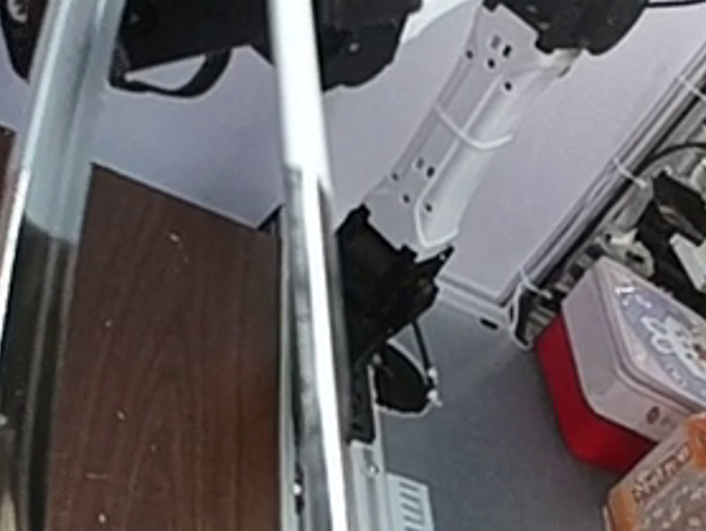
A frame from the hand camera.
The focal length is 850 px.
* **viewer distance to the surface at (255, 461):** 23.3 inches
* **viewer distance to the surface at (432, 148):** 23.1 inches
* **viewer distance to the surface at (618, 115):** 33.6 inches
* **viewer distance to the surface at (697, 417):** 27.6 inches
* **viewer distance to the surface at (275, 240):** 32.7 inches
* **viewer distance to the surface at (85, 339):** 23.5 inches
